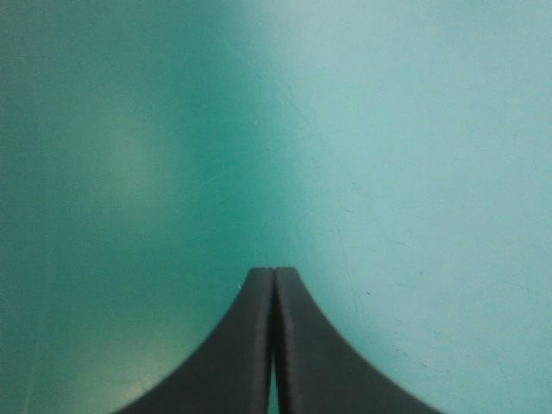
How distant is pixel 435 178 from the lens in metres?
0.324

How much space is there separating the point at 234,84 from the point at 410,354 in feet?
0.839

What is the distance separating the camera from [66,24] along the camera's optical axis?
0.427 meters

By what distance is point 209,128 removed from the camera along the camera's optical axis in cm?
36.7

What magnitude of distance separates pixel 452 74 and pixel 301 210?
0.542ft

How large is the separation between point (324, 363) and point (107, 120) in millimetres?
362

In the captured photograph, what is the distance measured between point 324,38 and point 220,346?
13.51 inches

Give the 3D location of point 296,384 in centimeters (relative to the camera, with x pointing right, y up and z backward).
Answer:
(0.4, -3.1, -6.6)

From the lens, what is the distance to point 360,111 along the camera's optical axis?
0.351 meters

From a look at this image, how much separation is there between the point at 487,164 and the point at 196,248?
23.0cm

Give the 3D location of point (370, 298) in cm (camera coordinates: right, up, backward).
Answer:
(6.9, -8.0, -30.4)

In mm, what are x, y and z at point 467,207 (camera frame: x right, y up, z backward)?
(142, -16, -314)

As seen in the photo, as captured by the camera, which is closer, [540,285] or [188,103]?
[540,285]

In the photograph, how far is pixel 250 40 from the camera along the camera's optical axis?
0.388 meters

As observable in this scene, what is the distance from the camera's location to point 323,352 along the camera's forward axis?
0.076 meters

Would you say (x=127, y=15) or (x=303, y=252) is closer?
(x=303, y=252)

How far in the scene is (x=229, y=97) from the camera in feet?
1.227

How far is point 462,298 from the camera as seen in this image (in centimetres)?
29.5

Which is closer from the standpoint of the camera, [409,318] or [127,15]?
[409,318]

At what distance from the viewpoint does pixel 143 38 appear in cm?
40.7

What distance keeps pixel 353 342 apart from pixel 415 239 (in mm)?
86
